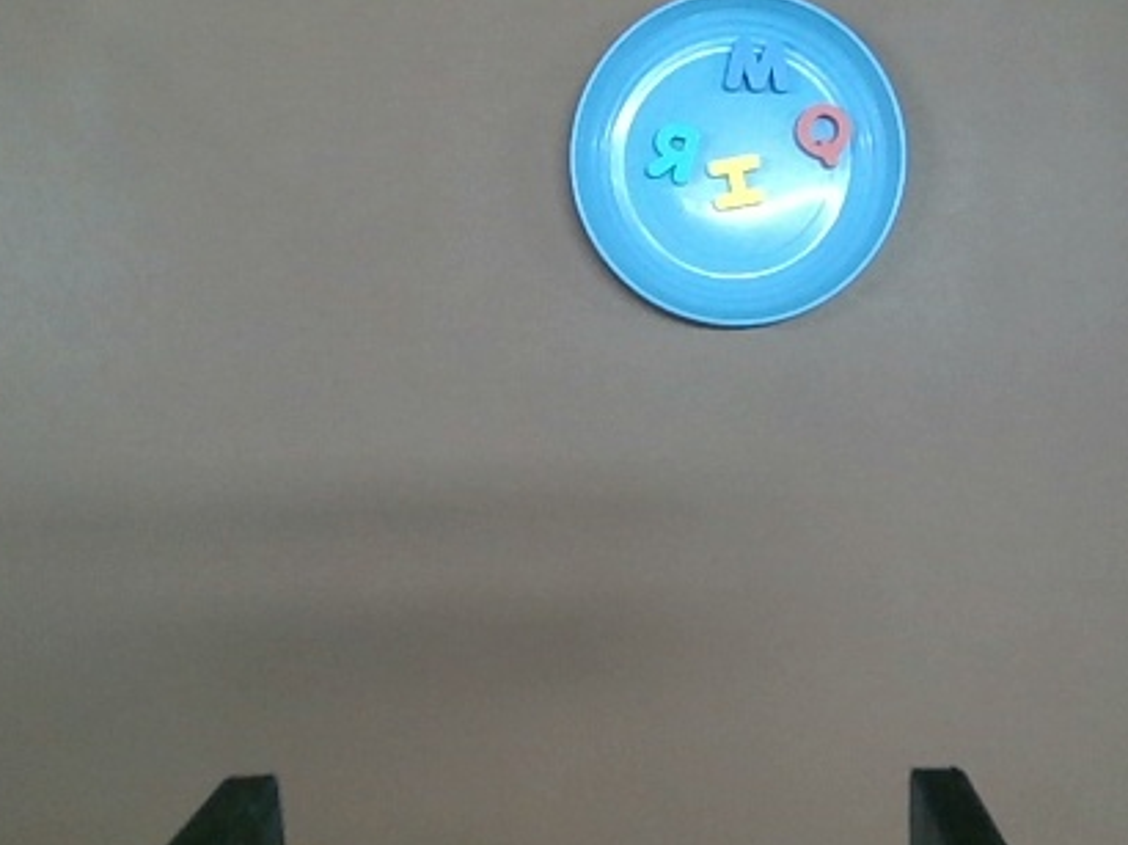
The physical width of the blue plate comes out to 0.197 metres.
